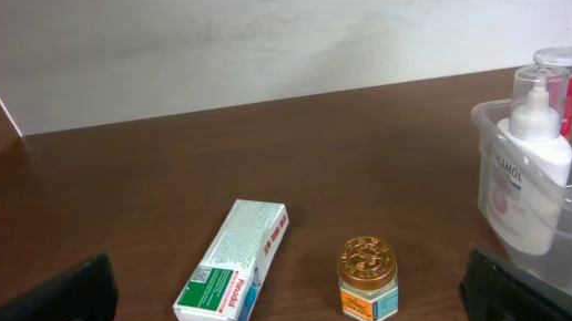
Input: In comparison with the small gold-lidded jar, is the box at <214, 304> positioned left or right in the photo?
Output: left
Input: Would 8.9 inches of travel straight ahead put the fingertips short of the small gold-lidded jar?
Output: no
